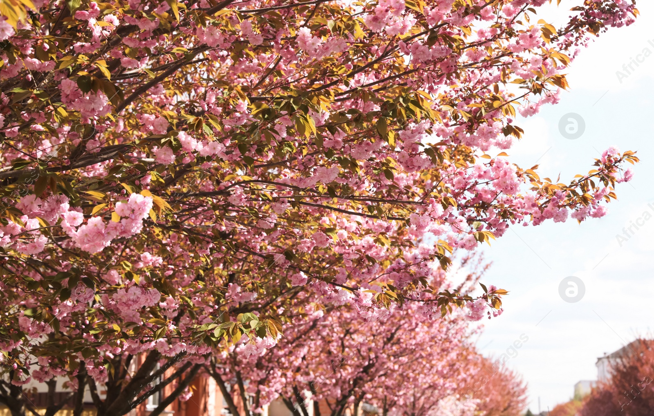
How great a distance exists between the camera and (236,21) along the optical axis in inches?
193

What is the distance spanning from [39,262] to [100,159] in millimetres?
1840

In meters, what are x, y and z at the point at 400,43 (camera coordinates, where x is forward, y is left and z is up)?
(4.95, -0.69, 1.54)

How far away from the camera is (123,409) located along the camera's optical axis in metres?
9.04

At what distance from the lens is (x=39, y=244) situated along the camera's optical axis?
494cm

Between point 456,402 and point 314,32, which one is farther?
point 456,402

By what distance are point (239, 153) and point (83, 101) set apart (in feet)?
5.45

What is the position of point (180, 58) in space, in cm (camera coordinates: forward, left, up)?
(580, 159, 163)

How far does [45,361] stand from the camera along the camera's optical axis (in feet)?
19.0

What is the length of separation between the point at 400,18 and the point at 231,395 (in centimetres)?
1704

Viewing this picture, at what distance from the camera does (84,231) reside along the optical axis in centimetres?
365

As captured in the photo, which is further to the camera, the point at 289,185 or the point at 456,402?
the point at 456,402

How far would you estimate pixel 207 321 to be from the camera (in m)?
5.63

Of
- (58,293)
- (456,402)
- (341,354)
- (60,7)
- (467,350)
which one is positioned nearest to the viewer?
(58,293)

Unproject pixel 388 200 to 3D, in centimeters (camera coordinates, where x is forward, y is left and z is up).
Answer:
(557, -65, 8)

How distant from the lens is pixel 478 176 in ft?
19.6

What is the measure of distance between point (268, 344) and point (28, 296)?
4.40 m

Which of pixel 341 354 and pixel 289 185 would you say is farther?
pixel 341 354

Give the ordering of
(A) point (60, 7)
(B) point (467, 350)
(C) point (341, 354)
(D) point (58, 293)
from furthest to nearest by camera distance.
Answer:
(B) point (467, 350)
(C) point (341, 354)
(A) point (60, 7)
(D) point (58, 293)

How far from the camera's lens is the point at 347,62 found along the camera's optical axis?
5418mm

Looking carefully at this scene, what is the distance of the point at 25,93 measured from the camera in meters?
4.27

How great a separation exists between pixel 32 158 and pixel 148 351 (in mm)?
7292

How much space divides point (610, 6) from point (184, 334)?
18.4ft
